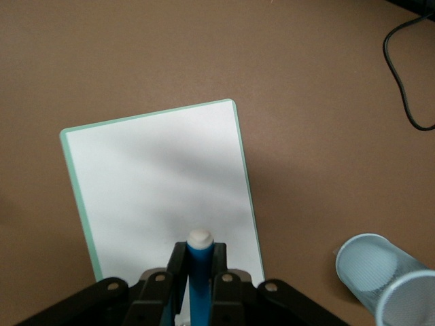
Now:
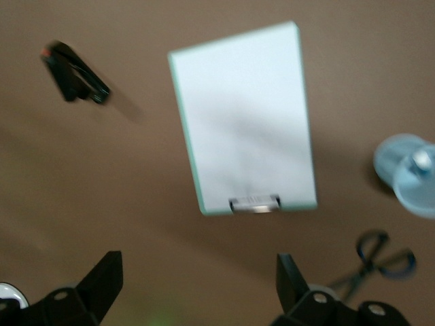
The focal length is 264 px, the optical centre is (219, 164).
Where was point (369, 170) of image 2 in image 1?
[329, 272]
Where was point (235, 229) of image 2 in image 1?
out of view
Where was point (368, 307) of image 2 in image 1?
on the gripper
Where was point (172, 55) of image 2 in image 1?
[67, 132]
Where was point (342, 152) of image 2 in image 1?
[298, 254]
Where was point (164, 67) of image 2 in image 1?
[55, 147]
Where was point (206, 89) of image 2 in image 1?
[118, 178]
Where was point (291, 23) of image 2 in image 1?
[228, 99]
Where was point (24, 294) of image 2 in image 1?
out of view
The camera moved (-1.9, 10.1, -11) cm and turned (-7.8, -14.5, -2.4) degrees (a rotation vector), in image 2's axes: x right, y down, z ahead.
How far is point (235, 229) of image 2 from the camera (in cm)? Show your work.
Match in image 1: out of view, so can't triangulate
Depth: about 52.3 cm
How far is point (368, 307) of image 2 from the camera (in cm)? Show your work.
Match in image 1: it moves with the camera, so can't triangulate
Depth: about 9.8 cm
